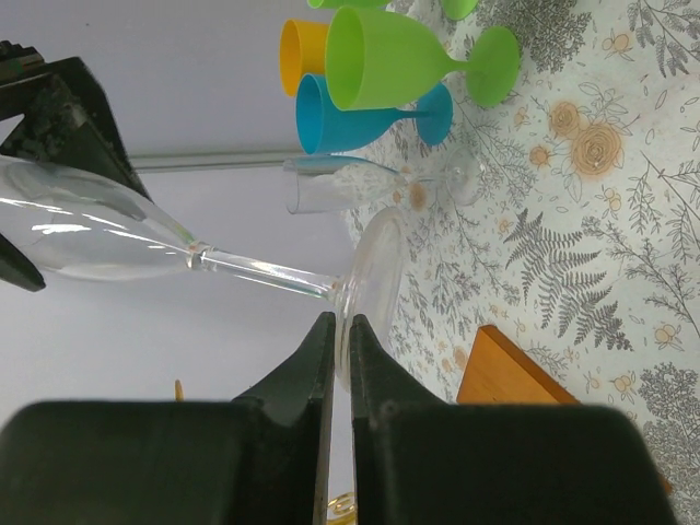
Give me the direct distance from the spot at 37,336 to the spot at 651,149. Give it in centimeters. 74.7 cm
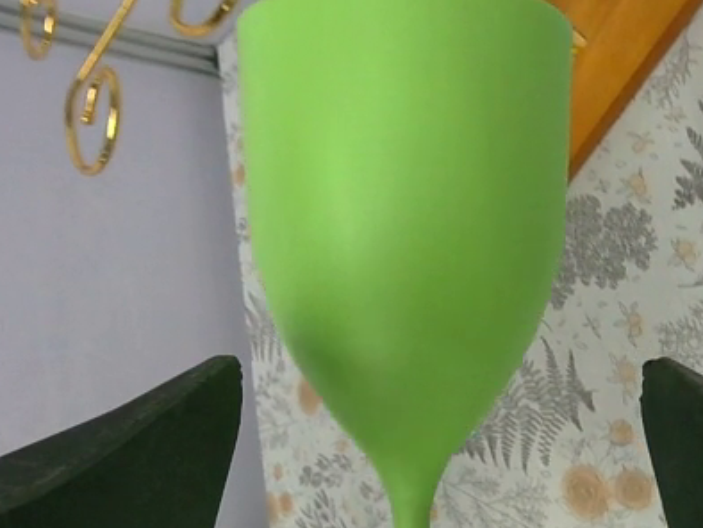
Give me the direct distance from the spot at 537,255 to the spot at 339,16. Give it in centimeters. 6.5 cm
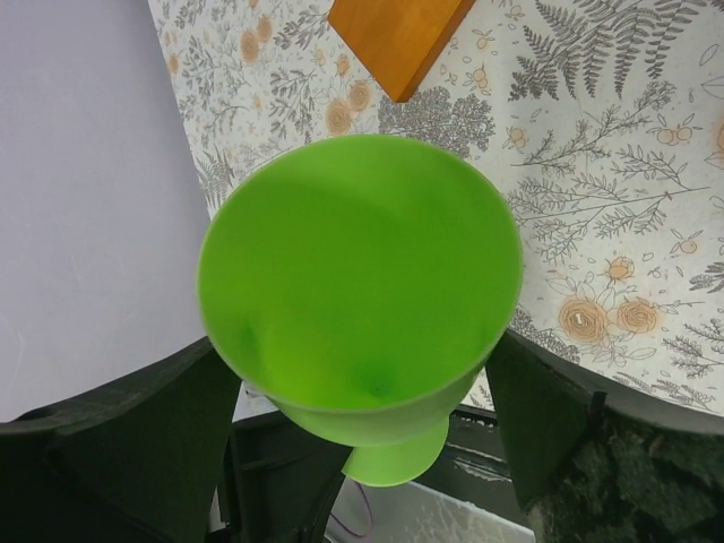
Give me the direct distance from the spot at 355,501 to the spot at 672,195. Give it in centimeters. 63.6 cm
